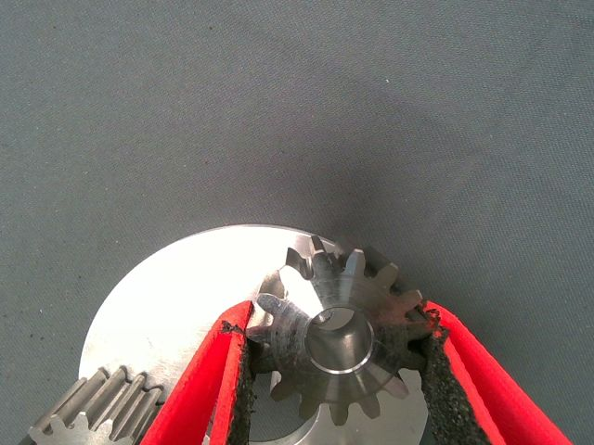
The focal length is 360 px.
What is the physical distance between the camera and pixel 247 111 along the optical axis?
12.9 centimetres

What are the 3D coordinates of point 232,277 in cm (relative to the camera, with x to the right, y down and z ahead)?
(-2.6, 2.2, 13.1)

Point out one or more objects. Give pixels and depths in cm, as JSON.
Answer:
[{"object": "shiny steel smaller gear", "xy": [340, 338], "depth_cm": 8.1}, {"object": "mat", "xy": [279, 102], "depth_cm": 13.0}]

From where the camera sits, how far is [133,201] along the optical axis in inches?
5.12

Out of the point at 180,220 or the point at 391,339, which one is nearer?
the point at 391,339

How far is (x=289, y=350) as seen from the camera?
0.258ft

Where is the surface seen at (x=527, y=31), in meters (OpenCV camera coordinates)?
(0.083, -0.069, 0.129)

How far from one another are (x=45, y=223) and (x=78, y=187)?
0.019m

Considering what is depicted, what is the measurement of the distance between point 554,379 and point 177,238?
166 mm

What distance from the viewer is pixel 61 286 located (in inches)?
5.25

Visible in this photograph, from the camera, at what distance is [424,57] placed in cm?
13.0

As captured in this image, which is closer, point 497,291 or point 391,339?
point 391,339

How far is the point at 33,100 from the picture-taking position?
12.4 centimetres

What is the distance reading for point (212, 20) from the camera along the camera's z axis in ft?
0.410

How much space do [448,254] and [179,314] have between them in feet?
0.346

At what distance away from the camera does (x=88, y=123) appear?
12.6cm

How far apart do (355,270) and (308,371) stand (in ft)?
0.080

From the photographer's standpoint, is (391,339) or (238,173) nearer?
(391,339)
